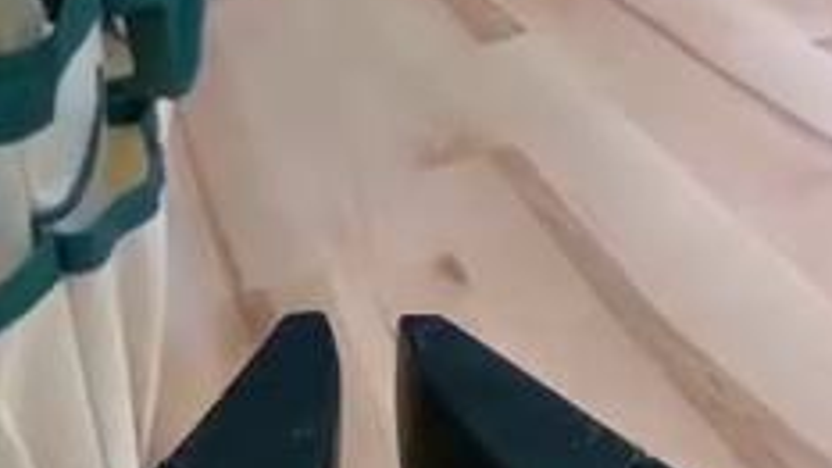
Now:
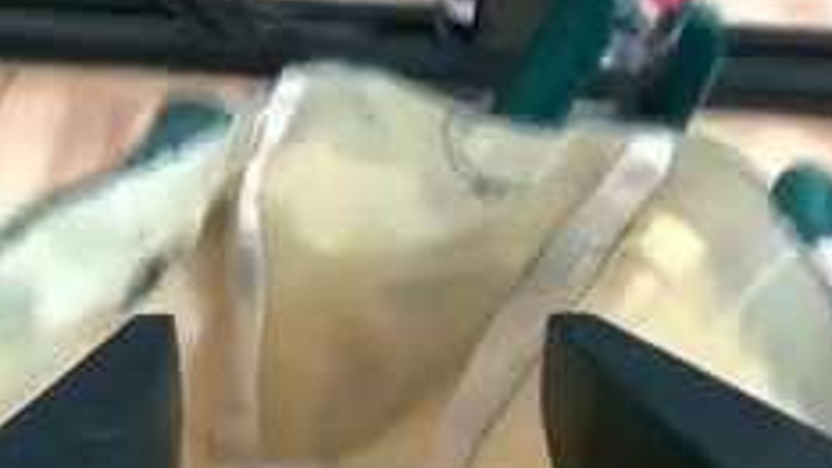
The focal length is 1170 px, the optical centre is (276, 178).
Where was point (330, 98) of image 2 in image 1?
out of view
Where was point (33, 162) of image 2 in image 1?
out of view
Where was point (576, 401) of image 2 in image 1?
on the gripper
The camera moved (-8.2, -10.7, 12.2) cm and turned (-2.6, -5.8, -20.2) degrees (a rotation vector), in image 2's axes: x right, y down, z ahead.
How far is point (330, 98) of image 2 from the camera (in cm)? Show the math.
Match in image 1: out of view, so can't triangulate
Estimated depth ≈ 25.2 cm
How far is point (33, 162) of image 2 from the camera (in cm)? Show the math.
Match in image 1: out of view, so can't triangulate
Estimated depth ≈ 50.5 cm
